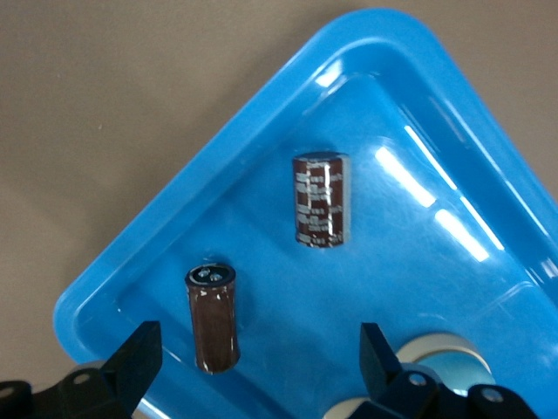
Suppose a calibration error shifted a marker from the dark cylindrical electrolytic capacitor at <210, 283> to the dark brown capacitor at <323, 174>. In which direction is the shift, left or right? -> right
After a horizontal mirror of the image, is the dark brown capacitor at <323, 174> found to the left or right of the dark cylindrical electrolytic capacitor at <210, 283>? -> left
